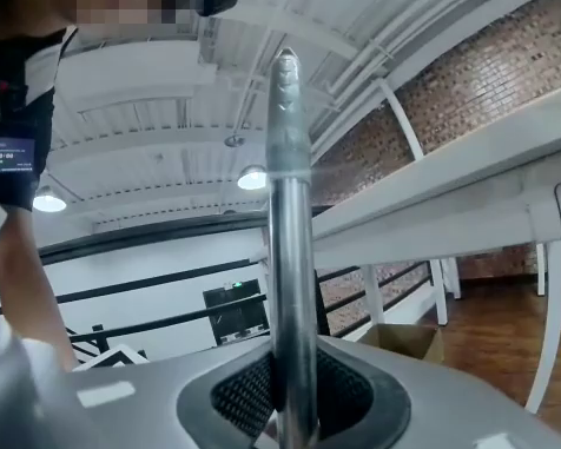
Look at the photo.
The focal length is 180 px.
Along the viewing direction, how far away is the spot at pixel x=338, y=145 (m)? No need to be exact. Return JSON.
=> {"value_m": 2.5}
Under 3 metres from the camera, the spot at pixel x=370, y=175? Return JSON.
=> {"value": true}
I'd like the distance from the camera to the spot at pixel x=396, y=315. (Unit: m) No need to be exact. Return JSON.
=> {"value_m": 1.0}
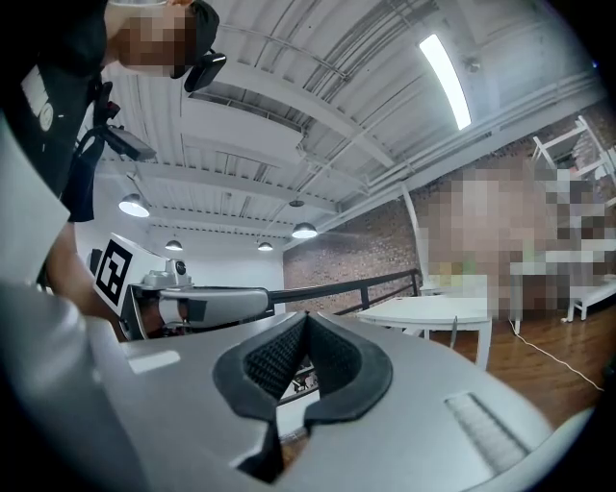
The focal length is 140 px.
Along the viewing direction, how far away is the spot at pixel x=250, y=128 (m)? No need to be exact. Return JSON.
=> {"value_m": 1.4}
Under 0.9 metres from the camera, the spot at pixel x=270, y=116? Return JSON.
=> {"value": false}
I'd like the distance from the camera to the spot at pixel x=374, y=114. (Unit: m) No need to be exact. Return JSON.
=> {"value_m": 1.6}
